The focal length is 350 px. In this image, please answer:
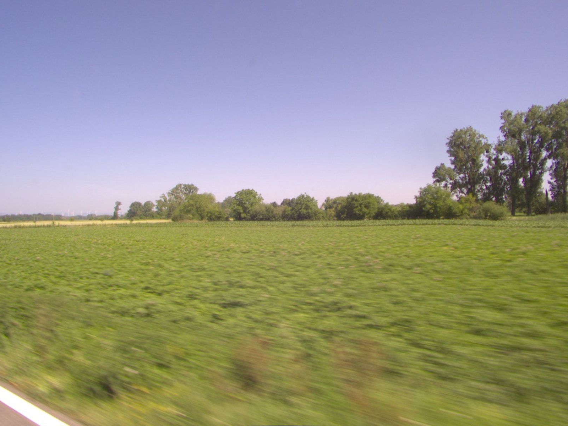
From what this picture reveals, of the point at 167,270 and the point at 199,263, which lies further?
the point at 199,263

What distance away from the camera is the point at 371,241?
79.2ft

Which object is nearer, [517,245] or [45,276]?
[45,276]

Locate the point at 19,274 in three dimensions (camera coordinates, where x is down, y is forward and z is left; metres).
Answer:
(1.74, 10.29, 7.85)

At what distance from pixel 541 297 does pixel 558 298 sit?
0.43 meters

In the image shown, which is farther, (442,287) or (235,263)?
(235,263)

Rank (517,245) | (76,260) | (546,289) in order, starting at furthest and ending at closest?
(517,245) > (76,260) > (546,289)

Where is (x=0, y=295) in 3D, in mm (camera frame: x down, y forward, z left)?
(1225, 5344, 4375)

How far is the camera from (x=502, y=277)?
901cm

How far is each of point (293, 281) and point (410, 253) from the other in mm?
8259

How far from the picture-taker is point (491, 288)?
23.8 ft

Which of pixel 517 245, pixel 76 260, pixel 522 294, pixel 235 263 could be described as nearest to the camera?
pixel 522 294

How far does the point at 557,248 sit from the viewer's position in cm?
1608

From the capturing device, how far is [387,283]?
7768 mm

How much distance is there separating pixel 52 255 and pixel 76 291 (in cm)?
1073

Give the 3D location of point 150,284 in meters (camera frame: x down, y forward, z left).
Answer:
(1.63, 8.28, 3.18)

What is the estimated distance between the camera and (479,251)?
54.7 feet

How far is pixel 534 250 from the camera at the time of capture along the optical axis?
14786 mm

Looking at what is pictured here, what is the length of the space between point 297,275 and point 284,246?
1173cm

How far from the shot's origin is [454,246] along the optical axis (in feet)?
59.4

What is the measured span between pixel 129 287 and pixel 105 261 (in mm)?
5506

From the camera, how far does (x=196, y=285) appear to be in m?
8.46

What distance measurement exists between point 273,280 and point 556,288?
636 centimetres
